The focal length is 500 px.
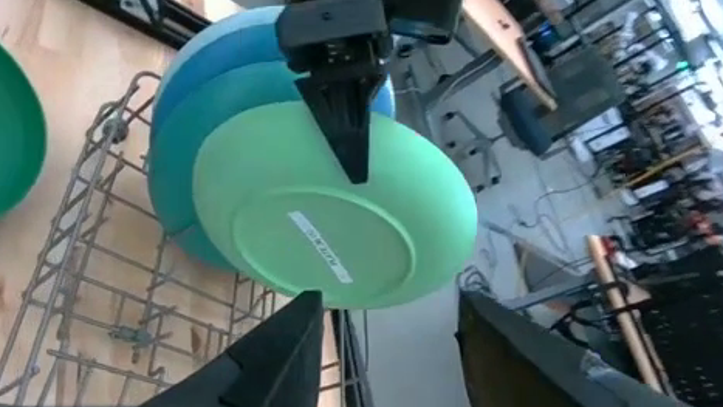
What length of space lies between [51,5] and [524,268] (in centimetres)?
333.1

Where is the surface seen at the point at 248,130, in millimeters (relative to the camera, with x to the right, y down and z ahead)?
(-79, -50, 346)

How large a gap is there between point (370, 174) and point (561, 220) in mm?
4390

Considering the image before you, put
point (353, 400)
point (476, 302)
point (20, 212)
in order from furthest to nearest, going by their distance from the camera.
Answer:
point (353, 400) > point (20, 212) > point (476, 302)

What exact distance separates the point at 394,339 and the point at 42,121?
6.386ft

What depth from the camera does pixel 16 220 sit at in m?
0.435

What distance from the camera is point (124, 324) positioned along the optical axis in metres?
0.472

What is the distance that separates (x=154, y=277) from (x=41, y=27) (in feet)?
1.013

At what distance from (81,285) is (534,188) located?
4.167m

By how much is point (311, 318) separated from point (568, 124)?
3.602 m

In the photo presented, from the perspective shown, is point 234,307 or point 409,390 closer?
point 234,307

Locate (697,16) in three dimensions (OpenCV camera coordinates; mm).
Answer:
(2989, -1667, 4655)

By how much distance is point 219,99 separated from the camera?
372mm

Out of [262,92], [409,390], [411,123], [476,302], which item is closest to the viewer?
[476,302]

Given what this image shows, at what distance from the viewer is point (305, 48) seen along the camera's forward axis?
263 millimetres

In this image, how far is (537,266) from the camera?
11.697ft

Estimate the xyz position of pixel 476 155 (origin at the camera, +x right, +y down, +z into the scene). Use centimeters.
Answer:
(80.8, -33.8, 363.4)

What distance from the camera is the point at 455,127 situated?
11.816 feet

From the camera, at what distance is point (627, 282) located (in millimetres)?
2268

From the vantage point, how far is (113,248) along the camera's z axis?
497 mm

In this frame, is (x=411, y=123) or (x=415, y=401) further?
(x=411, y=123)

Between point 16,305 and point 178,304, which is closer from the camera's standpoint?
point 16,305

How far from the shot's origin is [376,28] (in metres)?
0.257
